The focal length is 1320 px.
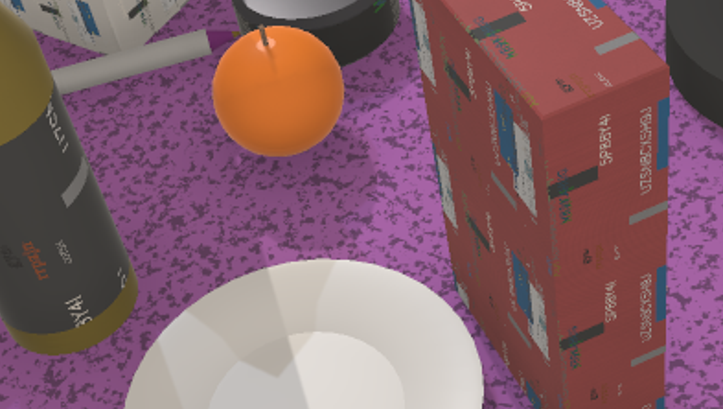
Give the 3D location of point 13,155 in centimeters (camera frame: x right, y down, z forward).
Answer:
(-13.1, -1.8, 49.6)

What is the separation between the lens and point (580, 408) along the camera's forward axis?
47.8 cm

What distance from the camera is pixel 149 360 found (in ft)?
1.787

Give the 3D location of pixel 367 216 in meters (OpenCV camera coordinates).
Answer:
(0.002, 0.006, 0.603)

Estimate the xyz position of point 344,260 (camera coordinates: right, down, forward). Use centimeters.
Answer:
(-0.7, 2.4, 56.7)

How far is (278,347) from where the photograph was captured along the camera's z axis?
1.811 feet

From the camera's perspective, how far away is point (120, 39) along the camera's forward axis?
703 mm

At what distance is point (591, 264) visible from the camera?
16.81 inches

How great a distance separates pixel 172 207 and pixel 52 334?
95mm

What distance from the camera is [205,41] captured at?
695mm

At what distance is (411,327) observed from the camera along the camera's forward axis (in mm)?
540

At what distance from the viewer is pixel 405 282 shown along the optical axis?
553 mm

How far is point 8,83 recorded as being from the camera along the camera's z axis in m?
0.480
